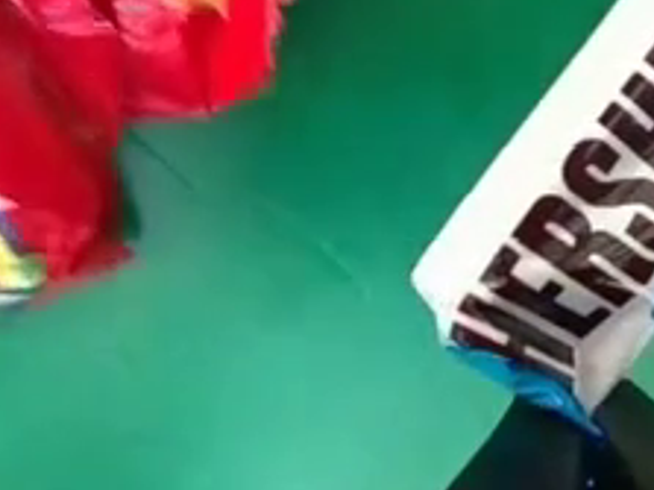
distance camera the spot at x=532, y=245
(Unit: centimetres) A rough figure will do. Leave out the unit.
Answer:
9
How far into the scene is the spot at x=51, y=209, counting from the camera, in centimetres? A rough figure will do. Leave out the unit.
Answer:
11
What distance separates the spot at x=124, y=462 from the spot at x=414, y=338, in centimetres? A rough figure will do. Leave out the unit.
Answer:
4
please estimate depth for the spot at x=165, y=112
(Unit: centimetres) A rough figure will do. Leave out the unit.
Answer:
11
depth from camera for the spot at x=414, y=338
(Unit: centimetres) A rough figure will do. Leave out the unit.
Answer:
13
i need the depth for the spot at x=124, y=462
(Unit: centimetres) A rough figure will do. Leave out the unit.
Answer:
14
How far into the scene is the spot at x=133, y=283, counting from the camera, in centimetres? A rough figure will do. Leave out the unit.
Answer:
13
